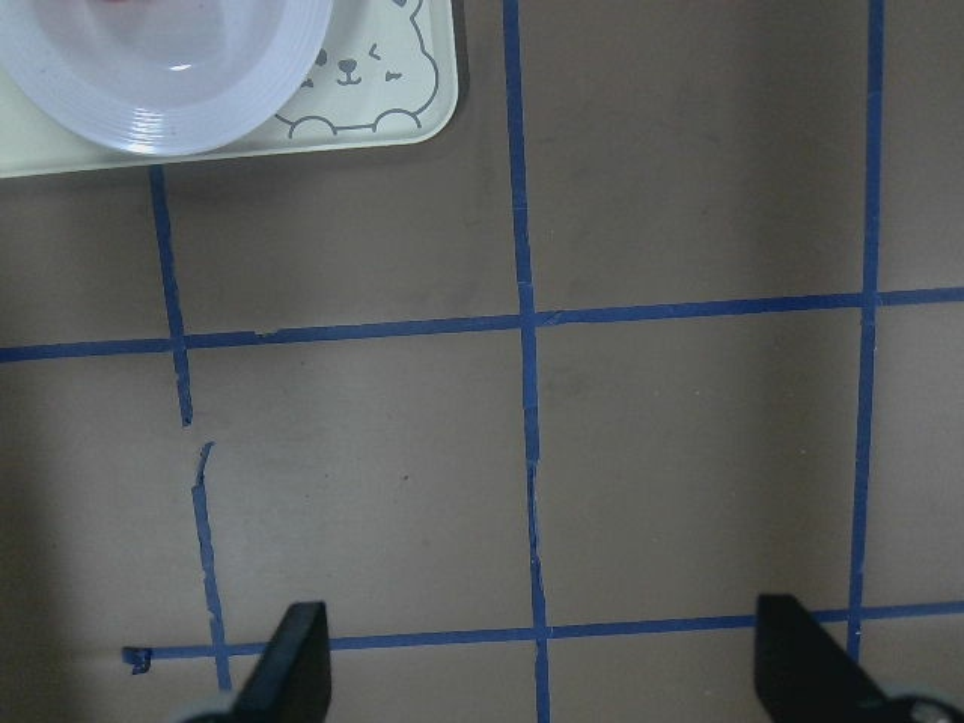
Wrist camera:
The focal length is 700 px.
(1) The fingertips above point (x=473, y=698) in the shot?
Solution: yes
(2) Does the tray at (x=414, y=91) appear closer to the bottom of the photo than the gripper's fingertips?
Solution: no
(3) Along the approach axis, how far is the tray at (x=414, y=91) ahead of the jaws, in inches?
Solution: 12.6
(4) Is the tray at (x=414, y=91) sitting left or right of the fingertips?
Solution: left
